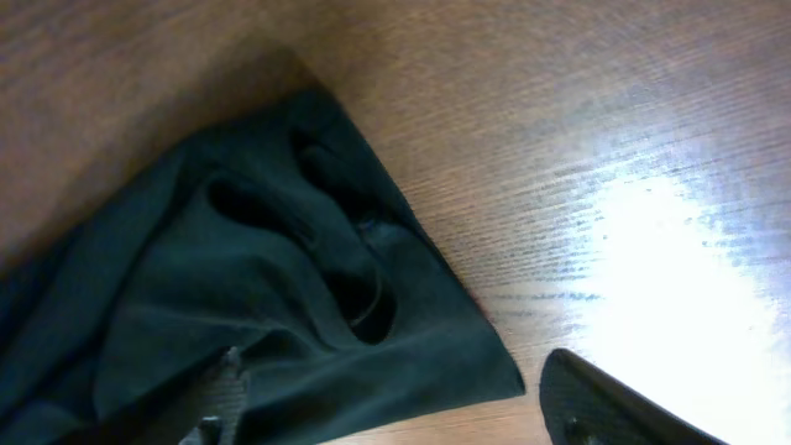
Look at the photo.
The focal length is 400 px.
Along the tool axis, the black garment at pixel (260, 251) sits beyond the tool tip by 6.8 centimetres.
Compared with the fingertips, the black garment at pixel (260, 251) sits off to the side by 5.3 centimetres to the left.
